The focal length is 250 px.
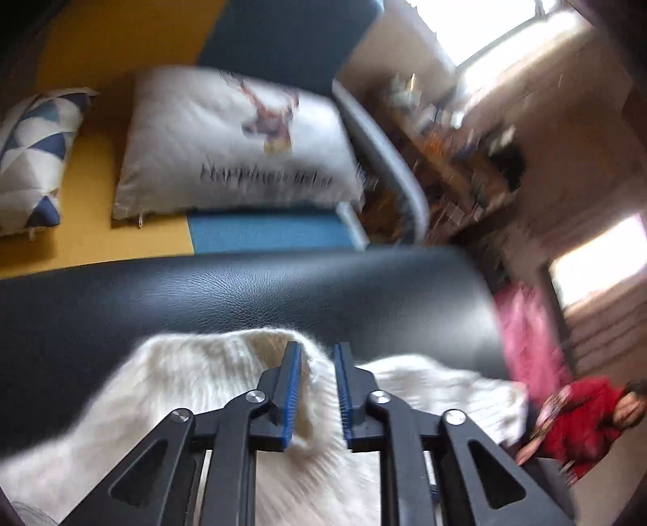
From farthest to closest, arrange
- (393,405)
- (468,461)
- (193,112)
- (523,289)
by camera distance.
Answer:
1. (523,289)
2. (193,112)
3. (393,405)
4. (468,461)

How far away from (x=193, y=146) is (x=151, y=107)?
0.439ft

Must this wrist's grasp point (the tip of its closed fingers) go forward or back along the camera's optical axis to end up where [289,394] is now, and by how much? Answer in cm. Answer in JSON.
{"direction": "back", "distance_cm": 5.0}

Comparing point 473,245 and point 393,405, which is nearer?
point 393,405

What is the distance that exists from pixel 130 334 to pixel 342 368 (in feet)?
0.379

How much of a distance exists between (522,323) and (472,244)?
1.287 meters

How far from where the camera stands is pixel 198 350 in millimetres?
124

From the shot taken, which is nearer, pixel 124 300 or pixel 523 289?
pixel 124 300

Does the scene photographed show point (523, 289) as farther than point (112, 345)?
Yes

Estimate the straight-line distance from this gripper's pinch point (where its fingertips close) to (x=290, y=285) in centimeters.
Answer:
7.2

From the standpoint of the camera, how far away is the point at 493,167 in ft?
4.631

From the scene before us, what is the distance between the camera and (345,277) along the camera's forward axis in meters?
0.233

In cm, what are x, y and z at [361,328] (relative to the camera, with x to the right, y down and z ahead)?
(3.9, 4.3, 22.0)

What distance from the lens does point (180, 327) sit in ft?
0.421

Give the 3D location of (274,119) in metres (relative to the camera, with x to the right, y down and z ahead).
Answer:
(-0.082, -0.304, 0.397)

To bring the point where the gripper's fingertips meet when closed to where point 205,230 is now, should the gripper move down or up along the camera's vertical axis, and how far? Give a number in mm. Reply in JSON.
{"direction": "up", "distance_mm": 118}

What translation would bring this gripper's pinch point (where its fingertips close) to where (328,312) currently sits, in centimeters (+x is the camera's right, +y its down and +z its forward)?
(0.9, -0.9, 7.5)

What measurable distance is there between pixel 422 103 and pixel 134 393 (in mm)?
1175

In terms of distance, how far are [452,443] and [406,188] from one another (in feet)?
1.741

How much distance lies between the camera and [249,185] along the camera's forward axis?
40.9 centimetres

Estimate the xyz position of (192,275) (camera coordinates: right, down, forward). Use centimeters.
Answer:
(-8.1, -0.4, 14.6)

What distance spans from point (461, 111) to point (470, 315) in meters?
1.185

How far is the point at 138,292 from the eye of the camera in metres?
0.120

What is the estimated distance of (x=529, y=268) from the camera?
5.988 ft

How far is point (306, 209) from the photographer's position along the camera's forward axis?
1.779 ft

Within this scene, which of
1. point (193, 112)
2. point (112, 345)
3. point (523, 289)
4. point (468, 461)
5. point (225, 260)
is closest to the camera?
point (468, 461)

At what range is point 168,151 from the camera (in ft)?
0.971
